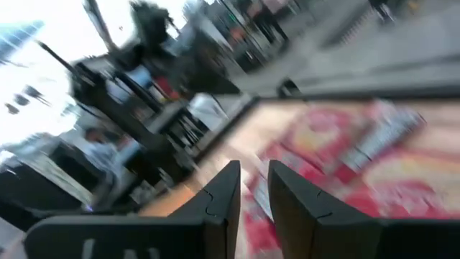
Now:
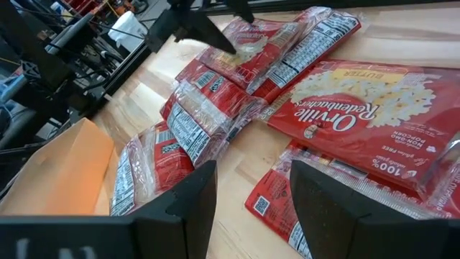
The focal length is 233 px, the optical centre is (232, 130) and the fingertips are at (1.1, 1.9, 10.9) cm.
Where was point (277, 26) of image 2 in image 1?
[347, 120]
